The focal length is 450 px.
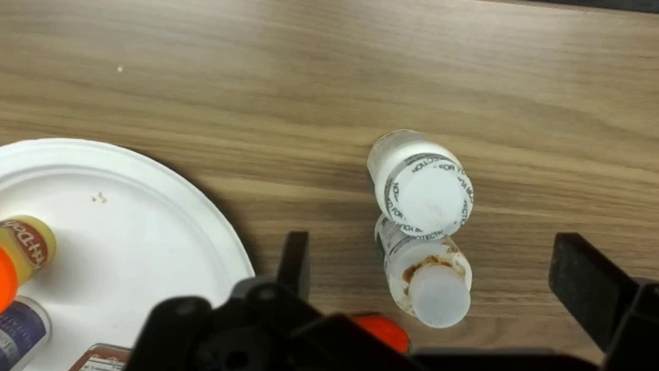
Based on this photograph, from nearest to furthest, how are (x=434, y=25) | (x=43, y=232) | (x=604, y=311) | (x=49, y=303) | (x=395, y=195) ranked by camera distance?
(x=604, y=311) → (x=395, y=195) → (x=434, y=25) → (x=43, y=232) → (x=49, y=303)

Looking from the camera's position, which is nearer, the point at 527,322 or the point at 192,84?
the point at 192,84

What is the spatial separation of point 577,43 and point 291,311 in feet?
0.832

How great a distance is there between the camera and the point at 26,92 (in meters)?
0.278

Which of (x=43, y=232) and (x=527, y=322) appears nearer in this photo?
(x=43, y=232)

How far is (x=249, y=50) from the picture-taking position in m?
0.272

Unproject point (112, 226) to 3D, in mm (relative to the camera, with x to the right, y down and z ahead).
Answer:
(-139, 26, 296)

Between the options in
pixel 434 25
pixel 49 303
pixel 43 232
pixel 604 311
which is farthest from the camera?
pixel 49 303

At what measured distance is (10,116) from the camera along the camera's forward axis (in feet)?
0.924

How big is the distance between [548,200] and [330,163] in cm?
14.5

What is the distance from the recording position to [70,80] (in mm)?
276

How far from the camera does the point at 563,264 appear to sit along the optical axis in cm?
14.8

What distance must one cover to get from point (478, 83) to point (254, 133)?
14.2 centimetres

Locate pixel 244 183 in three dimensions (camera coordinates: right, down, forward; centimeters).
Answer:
(-5.4, -0.1, 29.1)

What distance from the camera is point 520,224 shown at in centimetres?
29.6

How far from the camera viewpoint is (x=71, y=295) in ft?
1.012

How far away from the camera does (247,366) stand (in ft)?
0.379

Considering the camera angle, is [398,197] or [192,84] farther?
[192,84]

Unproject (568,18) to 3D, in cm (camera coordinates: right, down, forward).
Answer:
(14.2, -10.0, 26.5)

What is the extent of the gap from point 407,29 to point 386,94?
0.040 m

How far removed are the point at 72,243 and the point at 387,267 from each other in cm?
20.5

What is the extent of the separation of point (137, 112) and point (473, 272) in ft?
0.785

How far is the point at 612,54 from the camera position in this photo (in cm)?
27.0
